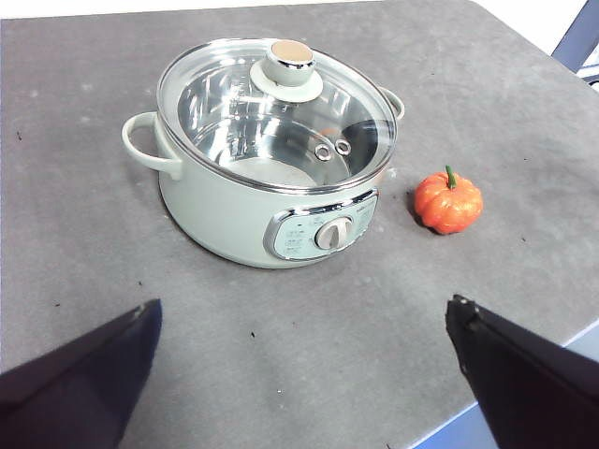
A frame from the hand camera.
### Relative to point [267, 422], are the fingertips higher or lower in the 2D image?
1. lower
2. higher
2.

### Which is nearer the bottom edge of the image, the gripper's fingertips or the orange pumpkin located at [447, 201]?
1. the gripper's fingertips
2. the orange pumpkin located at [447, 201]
1.

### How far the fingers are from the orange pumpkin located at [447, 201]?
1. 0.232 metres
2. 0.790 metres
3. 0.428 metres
3.

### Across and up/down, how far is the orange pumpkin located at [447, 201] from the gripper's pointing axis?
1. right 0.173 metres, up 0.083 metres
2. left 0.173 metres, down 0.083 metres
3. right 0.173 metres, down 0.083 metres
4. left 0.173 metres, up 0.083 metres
3.

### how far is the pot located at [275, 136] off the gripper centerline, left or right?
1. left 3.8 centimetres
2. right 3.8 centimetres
1.

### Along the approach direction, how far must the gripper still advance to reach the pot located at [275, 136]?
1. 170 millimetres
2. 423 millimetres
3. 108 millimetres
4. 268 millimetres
2.

